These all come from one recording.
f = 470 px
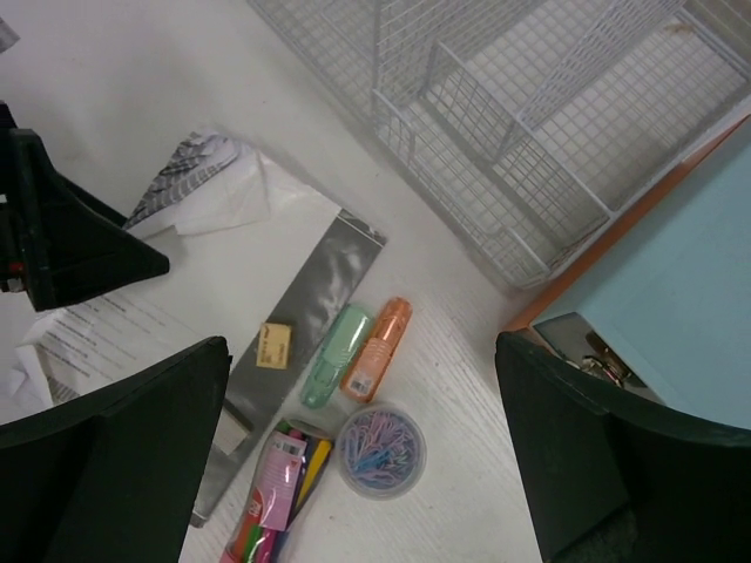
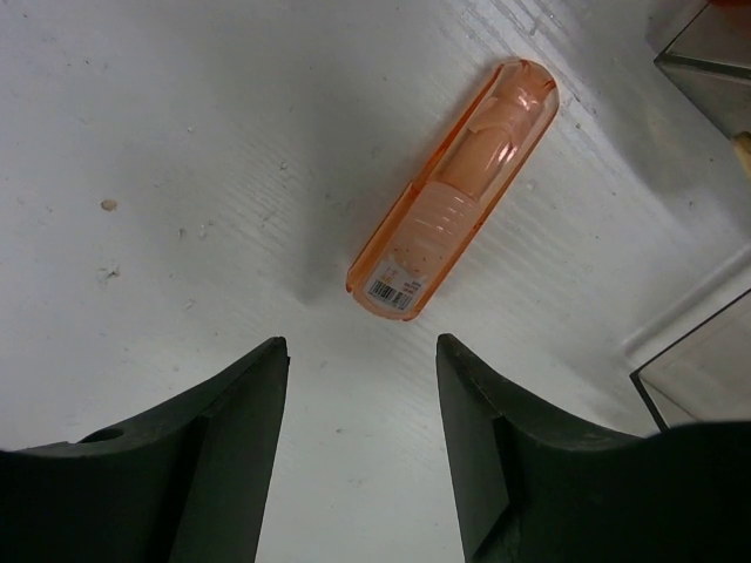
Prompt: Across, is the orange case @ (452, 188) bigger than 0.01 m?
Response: yes

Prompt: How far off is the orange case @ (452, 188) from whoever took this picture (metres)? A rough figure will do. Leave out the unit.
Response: 0.13

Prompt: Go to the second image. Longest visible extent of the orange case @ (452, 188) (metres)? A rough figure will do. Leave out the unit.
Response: 0.09

